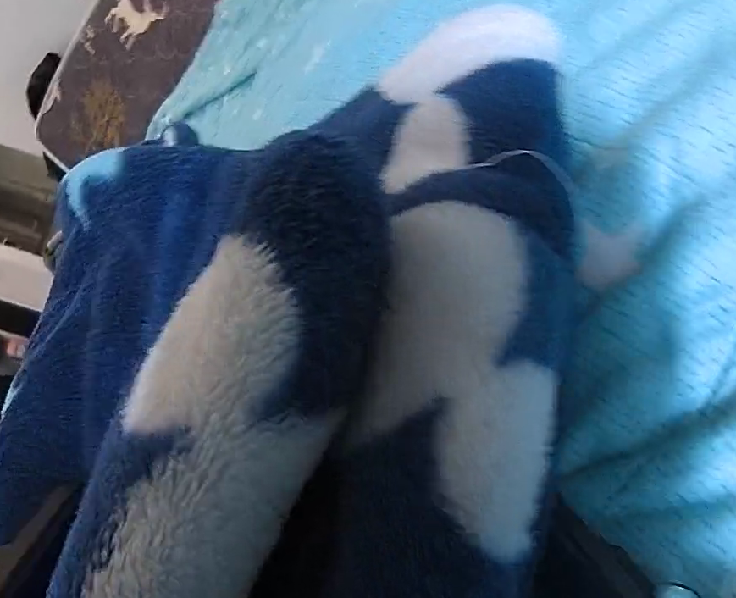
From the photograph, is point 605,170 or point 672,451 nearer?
point 672,451

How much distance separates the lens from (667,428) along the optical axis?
0.10 metres

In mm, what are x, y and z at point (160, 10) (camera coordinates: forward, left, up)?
(1048, 471, 708)

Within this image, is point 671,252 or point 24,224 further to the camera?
point 24,224

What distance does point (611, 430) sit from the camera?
0.369 feet

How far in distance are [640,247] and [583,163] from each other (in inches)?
1.43

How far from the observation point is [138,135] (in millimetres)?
1299

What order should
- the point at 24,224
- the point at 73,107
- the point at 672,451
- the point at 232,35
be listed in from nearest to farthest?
the point at 672,451 < the point at 232,35 < the point at 73,107 < the point at 24,224

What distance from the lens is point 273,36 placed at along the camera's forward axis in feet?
2.38

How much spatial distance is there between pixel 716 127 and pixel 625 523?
103 mm

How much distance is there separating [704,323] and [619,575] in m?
0.06

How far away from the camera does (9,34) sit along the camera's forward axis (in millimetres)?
1251

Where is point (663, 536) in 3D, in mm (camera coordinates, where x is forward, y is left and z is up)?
(92, -66, -49)

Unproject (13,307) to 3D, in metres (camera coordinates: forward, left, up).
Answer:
(3.336, 2.691, -0.018)

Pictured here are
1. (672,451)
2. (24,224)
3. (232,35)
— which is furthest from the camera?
(24,224)

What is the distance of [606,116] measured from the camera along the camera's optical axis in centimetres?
14.1

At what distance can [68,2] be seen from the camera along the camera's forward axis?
119.3cm

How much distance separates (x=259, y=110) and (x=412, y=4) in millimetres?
233

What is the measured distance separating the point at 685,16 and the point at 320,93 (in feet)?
0.84

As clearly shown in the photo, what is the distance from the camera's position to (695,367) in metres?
0.10

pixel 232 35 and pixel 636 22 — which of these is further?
pixel 232 35

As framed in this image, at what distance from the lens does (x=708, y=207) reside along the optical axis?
0.11 metres

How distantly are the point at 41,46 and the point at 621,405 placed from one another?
6.048ft
